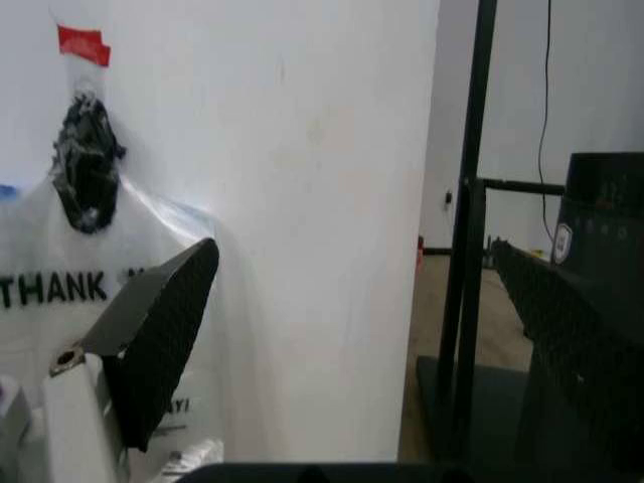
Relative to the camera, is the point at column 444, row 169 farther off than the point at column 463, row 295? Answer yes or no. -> yes
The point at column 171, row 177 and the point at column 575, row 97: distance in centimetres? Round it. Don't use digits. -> two hundred ninety-two centimetres
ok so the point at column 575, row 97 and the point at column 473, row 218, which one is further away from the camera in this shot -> the point at column 575, row 97
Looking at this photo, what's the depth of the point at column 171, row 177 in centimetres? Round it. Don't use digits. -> forty-six centimetres
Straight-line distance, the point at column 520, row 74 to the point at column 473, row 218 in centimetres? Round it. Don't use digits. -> one hundred ninety-eight centimetres
